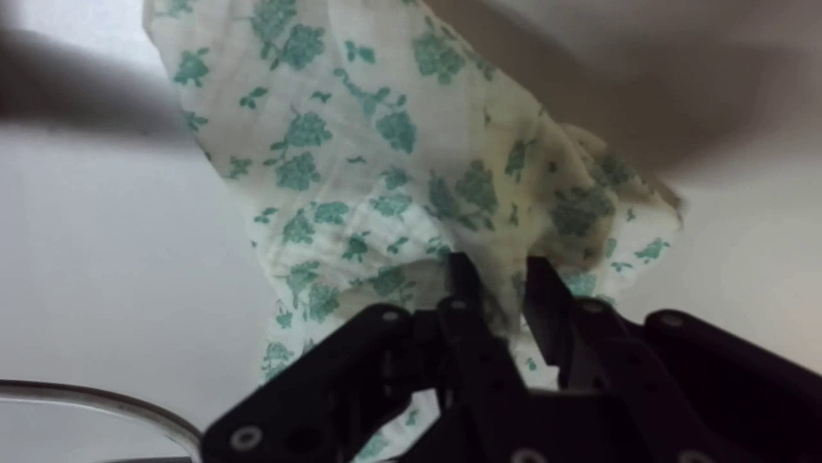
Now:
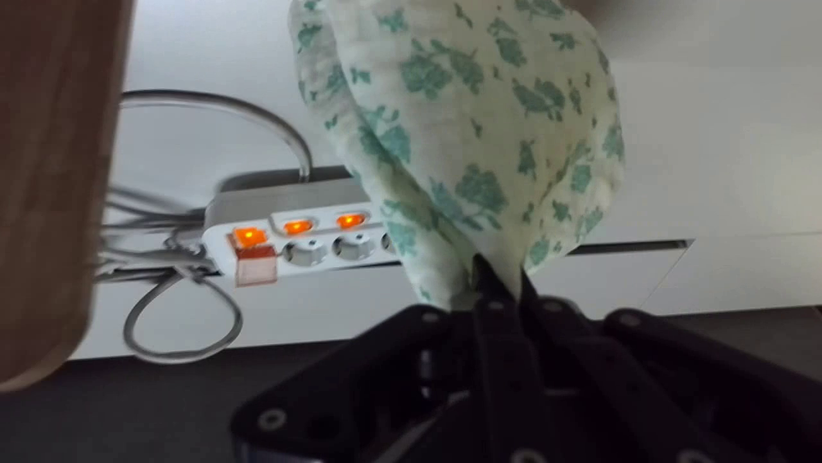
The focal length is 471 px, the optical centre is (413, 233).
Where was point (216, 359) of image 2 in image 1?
out of view
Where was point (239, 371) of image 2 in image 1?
out of view
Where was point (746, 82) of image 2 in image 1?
hidden
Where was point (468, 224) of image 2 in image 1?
moved
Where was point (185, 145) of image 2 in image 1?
[37, 438]
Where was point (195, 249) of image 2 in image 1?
out of view
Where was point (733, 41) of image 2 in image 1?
[785, 343]
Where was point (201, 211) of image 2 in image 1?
out of view
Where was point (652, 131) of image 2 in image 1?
hidden
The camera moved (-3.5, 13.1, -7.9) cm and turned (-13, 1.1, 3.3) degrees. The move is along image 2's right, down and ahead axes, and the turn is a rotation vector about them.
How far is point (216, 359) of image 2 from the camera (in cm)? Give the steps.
Same point in image 1: out of view, so can't triangulate
Estimated depth ≈ 62.4 cm
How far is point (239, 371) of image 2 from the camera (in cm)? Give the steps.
Same point in image 1: out of view, so can't triangulate
Estimated depth ≈ 61.8 cm
